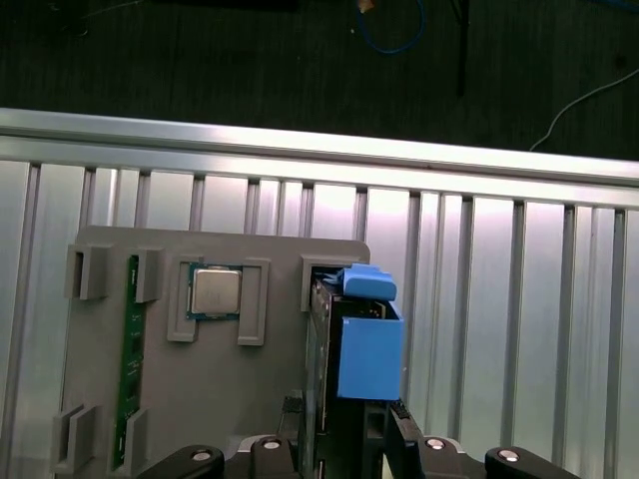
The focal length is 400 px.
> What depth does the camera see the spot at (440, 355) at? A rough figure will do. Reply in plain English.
It's 11 inches away.
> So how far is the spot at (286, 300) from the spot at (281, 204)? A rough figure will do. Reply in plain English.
~3 inches
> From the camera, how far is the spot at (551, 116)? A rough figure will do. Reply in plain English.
Maybe 46 inches.
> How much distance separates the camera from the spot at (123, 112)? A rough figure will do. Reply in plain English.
It's roughly 44 inches from the lens.
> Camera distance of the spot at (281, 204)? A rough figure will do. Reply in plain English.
Around 11 inches.
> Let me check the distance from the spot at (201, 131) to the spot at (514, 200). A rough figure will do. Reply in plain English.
Around 9 inches, point to point.
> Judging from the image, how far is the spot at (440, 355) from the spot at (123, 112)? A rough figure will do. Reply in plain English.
About 45 inches, straight-line.
